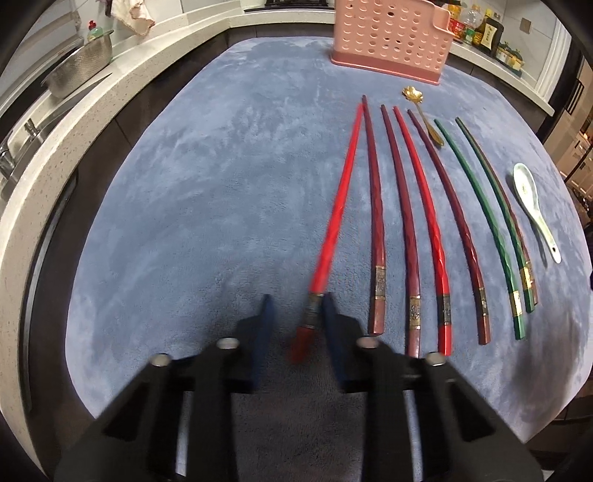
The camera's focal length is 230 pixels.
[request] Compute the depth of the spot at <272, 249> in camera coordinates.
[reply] About 13.9 centimetres.
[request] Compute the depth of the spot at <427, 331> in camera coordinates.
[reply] About 11.5 centimetres.
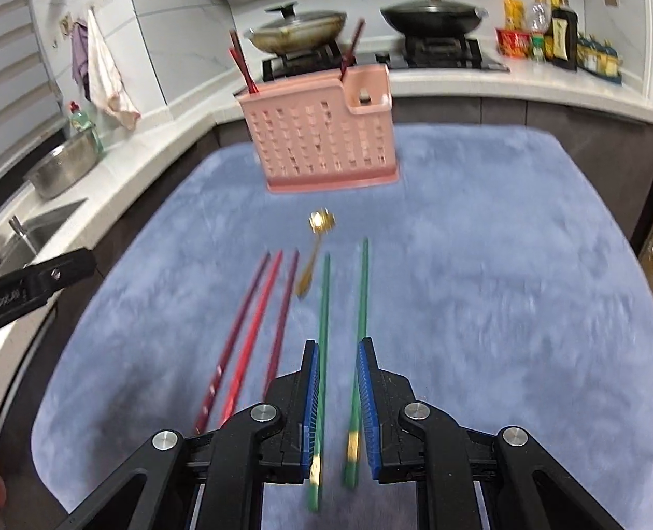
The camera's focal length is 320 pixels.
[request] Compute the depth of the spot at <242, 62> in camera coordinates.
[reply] About 36.7 centimetres.
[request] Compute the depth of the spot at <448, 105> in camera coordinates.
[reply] About 64.7 centimetres.
